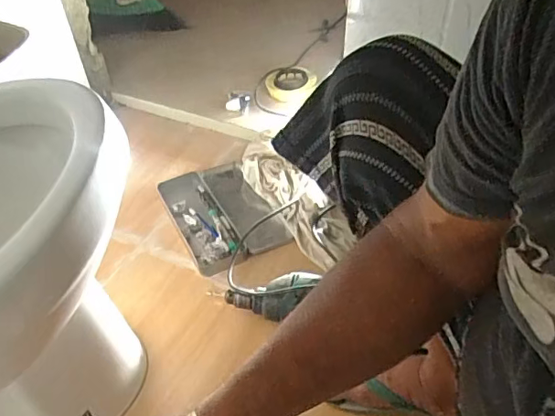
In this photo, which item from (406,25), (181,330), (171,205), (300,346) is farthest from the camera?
(171,205)

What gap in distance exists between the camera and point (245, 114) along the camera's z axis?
1.23 m

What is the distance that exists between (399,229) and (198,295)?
52.9 cm

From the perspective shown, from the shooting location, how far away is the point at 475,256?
0.42 m

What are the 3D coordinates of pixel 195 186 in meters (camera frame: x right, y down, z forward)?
(-0.175, -0.044, 1.067)

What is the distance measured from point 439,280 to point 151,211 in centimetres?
72.6

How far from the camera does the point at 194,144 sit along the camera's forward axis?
1.19 meters

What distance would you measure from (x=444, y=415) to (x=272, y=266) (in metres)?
0.37

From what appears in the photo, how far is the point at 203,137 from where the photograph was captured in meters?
1.20

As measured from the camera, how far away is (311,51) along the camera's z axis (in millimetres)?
1325

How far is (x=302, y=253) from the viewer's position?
3.054ft

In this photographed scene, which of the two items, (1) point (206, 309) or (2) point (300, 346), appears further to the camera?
(1) point (206, 309)

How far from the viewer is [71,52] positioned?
124.6 centimetres

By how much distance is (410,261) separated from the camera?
0.41 m

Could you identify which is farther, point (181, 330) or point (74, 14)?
point (74, 14)

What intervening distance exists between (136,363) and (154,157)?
0.53m

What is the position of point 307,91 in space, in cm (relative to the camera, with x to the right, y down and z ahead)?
(7.2, -29.0, 130.0)

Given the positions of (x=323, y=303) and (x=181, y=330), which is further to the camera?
(x=181, y=330)

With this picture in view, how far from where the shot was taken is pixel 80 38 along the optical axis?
1.24 metres

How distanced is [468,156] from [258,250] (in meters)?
0.64

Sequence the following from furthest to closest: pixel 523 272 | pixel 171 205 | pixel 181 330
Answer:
pixel 171 205
pixel 181 330
pixel 523 272

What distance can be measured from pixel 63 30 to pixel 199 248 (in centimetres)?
67.8

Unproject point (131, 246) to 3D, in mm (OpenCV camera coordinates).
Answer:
(-283, 74, 961)
